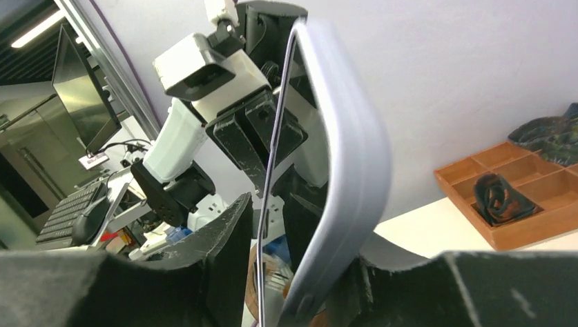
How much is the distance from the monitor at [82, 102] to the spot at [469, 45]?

839 millimetres

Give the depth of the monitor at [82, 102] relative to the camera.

645 millimetres

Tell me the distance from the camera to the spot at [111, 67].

678 millimetres

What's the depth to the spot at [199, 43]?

188 millimetres

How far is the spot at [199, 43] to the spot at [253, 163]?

91 millimetres

